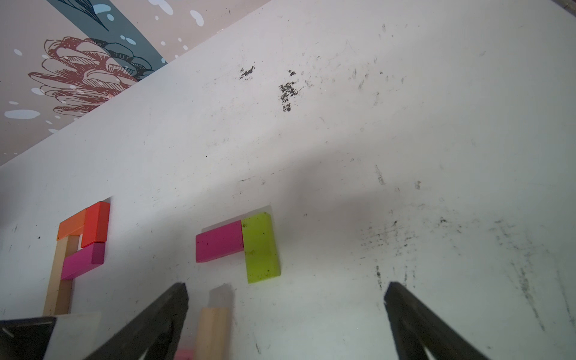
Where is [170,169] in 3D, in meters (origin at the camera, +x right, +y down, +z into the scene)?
(-0.177, -0.013, 0.309)

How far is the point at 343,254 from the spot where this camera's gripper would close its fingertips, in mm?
110

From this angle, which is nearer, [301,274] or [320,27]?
[301,274]

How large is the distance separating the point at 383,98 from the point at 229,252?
0.765ft

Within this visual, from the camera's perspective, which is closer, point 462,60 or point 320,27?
point 462,60

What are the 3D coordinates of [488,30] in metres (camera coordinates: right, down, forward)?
(0.219, -0.148, 0.217)

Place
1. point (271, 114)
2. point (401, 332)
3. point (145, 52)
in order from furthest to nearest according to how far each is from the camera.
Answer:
point (145, 52)
point (271, 114)
point (401, 332)

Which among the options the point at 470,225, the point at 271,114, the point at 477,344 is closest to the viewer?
the point at 477,344

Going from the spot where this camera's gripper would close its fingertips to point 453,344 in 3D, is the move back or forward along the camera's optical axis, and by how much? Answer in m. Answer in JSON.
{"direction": "back", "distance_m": 0.034}

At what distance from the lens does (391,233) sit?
0.602 feet

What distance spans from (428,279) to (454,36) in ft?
0.810

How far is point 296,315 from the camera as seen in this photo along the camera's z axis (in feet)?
0.610

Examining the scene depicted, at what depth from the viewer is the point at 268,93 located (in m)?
0.295

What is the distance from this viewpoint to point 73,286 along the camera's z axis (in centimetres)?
29.2

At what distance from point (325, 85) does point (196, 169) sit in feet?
0.685

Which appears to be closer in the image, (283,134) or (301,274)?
(301,274)

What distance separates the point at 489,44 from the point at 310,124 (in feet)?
0.656

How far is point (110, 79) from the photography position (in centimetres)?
45.6

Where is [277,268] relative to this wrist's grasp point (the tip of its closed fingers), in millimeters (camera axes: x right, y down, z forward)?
(-9, 33, 104)

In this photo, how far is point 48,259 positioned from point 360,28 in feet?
1.939

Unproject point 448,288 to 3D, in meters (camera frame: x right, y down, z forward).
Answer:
(0.127, 0.081, 0.158)

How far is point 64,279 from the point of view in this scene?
288 millimetres

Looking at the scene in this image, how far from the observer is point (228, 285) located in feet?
0.708

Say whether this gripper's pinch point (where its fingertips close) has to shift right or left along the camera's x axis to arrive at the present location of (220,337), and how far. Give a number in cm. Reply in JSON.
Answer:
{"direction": "left", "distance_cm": 6.4}

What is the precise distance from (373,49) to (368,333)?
0.958 ft

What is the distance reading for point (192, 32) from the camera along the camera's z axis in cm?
41.8

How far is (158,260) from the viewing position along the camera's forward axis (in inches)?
10.19
